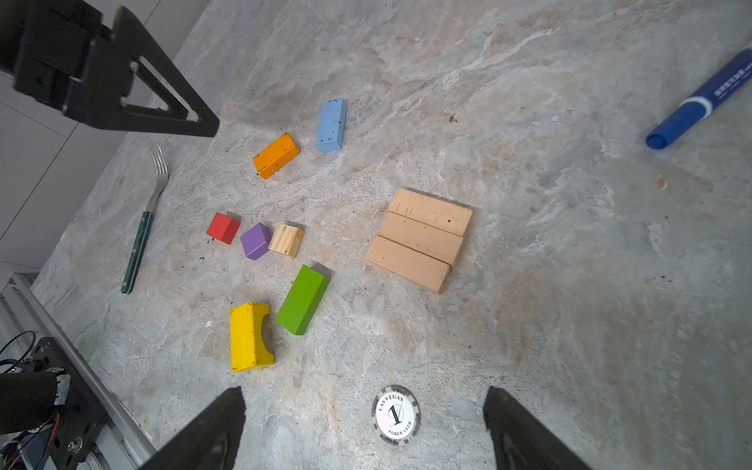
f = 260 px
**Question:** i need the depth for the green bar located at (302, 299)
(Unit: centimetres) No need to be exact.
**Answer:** About 26 cm.

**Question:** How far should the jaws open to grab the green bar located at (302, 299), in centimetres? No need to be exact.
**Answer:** About 3 cm.

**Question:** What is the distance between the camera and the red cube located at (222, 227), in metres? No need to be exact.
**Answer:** About 0.33 m.

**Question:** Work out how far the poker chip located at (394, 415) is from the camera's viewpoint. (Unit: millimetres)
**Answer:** About 217 mm.

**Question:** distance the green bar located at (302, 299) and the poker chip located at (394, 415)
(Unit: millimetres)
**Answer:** About 127 mm.

